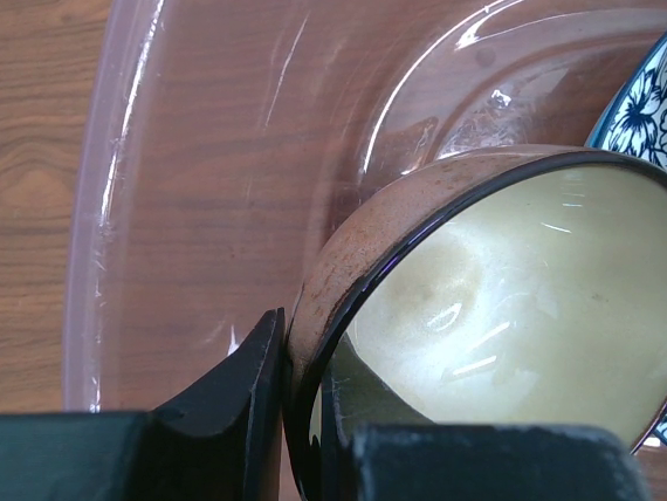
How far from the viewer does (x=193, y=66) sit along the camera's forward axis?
0.25 metres

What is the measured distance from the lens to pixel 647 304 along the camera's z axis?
0.14 meters

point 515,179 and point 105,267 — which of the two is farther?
point 105,267

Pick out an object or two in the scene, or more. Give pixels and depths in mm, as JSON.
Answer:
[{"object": "tan bowl", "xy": [510, 304], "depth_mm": 153}]

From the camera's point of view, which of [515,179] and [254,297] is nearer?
[515,179]

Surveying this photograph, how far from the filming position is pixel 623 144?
7.00 inches

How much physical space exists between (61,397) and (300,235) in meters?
0.19

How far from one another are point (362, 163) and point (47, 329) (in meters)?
0.22

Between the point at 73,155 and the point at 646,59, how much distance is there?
0.945ft

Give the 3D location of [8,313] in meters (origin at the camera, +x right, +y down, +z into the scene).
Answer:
(-0.204, 0.039, 0.283)

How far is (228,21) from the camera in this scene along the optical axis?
9.68 inches

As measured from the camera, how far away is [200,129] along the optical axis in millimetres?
254

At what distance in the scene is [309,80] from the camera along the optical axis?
24.3 centimetres

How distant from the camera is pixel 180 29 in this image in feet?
0.82

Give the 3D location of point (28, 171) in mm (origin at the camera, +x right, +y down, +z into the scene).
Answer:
(-184, -48, 271)

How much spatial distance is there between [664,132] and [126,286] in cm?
27.7

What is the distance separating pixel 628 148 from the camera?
0.18 meters

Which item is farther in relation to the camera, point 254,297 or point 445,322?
point 254,297
